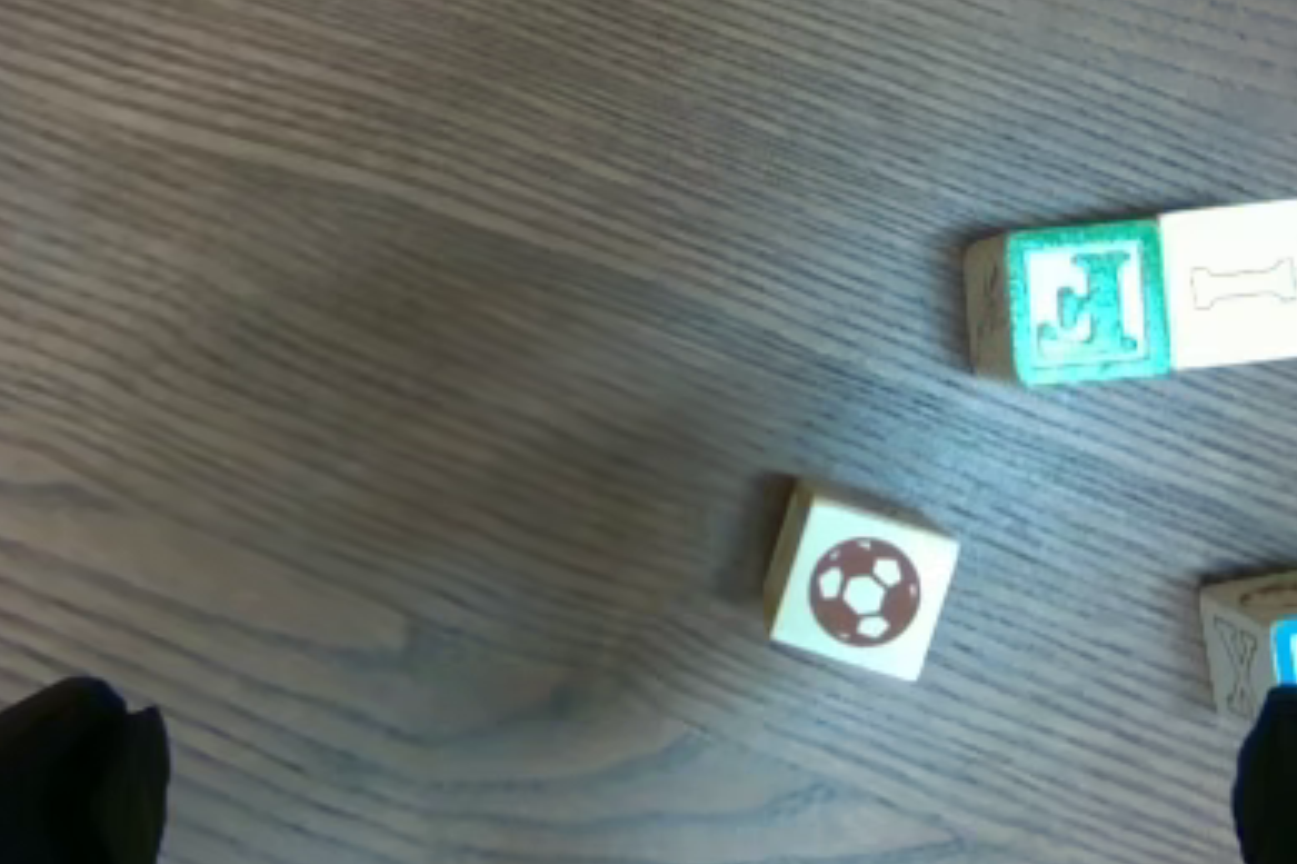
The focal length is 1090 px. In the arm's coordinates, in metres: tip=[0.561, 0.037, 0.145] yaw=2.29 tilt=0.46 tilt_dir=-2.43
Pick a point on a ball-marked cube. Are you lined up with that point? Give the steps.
Ball-marked cube: at (858, 582)
Spot straight below the gripper: (653, 514)
Gap right in the picture ≈ 0.040 m
Gap up in the picture ≈ -0.009 m
Picture right, in the arm's axes = (cos(yaw), sin(yaw)) = (cos(2.29), sin(2.29)) = (-0.659, 0.752)
Picture up, in the arm's axes = (-sin(yaw), cos(yaw)) = (-0.752, -0.659)
Move = gap right × picture right + gap up × picture up = 0.040 × (-0.659, 0.752) + (-0.009) × (-0.752, -0.659) = (-0.020, 0.036) m
Target = tip + move = (0.561, 0.037) + (-0.020, 0.036) = (0.541, 0.073) m
Distance to move = √((-0.020)² + 0.036²) = 0.041 m
Lined up (within 0.02 m)? 0.041 ≥ 0.02, so no
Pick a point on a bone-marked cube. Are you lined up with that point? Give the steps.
Bone-marked cube: at (1241, 285)
Spot straight below the gripper: (653, 514)
Gap right in the picture ≈ 0.114 m
Gap up in the picture ≈ 0.049 m
Picture right, in the arm's axes = (cos(yaw), sin(yaw)) = (cos(2.29), sin(2.29)) = (-0.659, 0.752)
Picture up, in the arm's axes = (-sin(yaw), cos(yaw)) = (-0.752, -0.659)
Move = gap right × picture right + gap up × picture up = 0.114 × (-0.659, 0.752) + 0.049 × (-0.752, -0.659) = (-0.112, 0.053) m
Target = tip + move = (0.561, 0.037) + (-0.112, 0.053) = (0.449, 0.090) m
Distance to move = √((-0.112)² + 0.053²) = 0.124 m
Lined up (within 0.02 m)? 0.124 ≥ 0.02, so no
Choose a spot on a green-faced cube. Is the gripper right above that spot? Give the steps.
Green-faced cube: at (1068, 305)
Spot straight below the gripper: (653, 514)
Gap right in the picture ≈ 0.081 m
Gap up in the picture ≈ 0.045 m
Picture right, in the arm's axes = (cos(yaw), sin(yaw)) = (cos(2.29), sin(2.29)) = (-0.659, 0.752)
Picture up, in the arm's axes = (-sin(yaw), cos(yaw)) = (-0.752, -0.659)
Move = gap right × picture right + gap up × picture up = 0.081 × (-0.659, 0.752) + 0.045 × (-0.752, -0.659) = (-0.087, 0.031) m
Target = tip + move = (0.561, 0.037) + (-0.087, 0.031) = (0.474, 0.068) m
Distance to move = √((-0.087)² + 0.031²) = 0.092 m
Lined up (within 0.02 m)? 0.092 ≥ 0.02, so no
